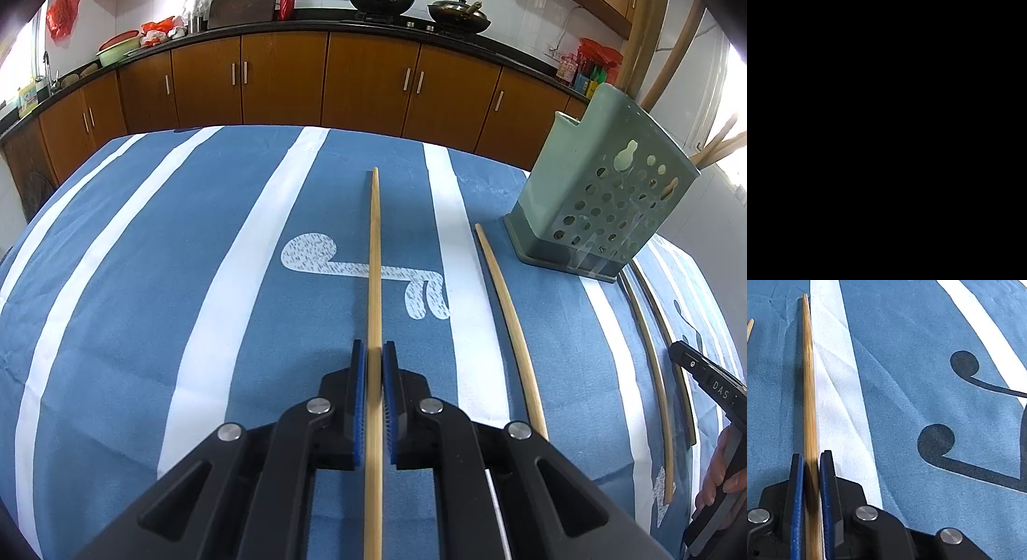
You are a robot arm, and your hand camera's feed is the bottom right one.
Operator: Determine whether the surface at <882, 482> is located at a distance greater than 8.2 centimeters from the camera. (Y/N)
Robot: Y
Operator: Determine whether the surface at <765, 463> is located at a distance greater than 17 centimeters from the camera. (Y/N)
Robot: N
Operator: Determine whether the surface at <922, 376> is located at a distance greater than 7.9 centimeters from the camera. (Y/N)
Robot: Y
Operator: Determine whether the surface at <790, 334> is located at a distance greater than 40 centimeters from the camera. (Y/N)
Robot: N
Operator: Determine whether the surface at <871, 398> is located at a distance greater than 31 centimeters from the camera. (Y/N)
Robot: N
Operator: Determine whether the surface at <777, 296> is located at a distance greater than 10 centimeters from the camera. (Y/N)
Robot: Y
